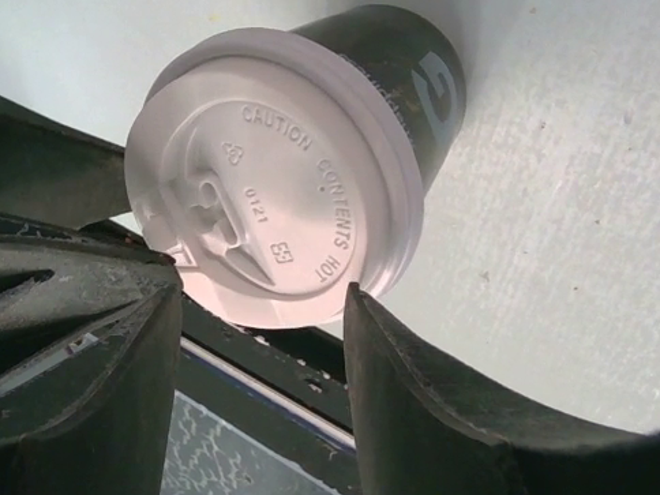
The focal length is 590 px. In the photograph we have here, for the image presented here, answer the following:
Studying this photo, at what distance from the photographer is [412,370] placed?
3.76 inches

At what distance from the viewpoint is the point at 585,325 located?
26.0cm

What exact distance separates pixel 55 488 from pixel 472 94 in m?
0.20

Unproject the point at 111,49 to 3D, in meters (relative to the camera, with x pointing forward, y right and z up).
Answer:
(0.307, -0.120, 0.108)

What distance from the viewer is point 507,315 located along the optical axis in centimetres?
27.6

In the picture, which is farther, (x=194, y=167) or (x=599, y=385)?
(x=599, y=385)

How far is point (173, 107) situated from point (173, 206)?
3.2cm

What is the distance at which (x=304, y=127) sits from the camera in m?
0.14

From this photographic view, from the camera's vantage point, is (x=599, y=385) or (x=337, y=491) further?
(x=337, y=491)

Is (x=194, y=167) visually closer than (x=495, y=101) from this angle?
Yes

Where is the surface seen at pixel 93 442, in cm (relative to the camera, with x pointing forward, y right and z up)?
(7.5, -3.1, -2.6)

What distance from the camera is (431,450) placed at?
0.08 meters

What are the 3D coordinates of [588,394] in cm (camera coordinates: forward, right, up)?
(27.9, 11.5, -6.6)

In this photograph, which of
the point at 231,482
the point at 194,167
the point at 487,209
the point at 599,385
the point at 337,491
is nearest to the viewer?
the point at 194,167

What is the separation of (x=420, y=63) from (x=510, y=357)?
0.16 meters

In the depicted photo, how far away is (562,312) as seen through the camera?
0.26 meters

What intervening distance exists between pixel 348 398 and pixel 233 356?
9.1 centimetres

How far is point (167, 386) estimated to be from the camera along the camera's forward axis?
0.13 metres

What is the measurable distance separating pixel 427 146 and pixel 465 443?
0.12 m

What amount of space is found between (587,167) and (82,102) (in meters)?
0.28

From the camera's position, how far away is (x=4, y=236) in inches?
5.28

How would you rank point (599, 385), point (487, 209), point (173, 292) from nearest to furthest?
1. point (173, 292)
2. point (487, 209)
3. point (599, 385)

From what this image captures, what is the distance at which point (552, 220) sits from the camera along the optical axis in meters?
0.24
